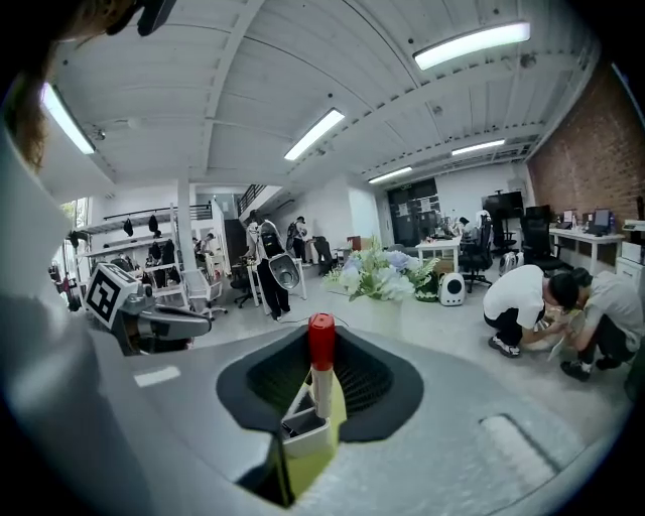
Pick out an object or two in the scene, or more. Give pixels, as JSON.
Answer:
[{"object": "red-capped pen", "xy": [321, 348]}]

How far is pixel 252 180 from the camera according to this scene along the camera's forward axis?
3.097 m

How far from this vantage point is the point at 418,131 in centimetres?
216.9

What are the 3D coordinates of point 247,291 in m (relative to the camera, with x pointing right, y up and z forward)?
(-1.647, -0.810, 3.048)

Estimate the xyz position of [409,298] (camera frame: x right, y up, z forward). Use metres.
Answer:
(1.261, -0.654, 2.022)

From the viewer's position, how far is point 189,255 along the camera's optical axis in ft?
7.533

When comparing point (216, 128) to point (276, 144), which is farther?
point (276, 144)

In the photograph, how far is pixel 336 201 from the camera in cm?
414.8

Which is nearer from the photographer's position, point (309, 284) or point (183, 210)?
point (183, 210)

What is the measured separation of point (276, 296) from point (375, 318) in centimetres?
199.2

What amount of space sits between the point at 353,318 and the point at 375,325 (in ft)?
5.402

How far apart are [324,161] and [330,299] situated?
299.0 cm

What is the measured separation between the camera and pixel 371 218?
4437 millimetres

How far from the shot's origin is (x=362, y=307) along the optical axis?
2040 millimetres

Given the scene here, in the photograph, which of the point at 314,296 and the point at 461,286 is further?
the point at 314,296

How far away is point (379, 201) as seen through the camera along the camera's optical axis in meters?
4.844

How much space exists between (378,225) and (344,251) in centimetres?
171.6

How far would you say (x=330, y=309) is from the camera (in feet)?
6.993
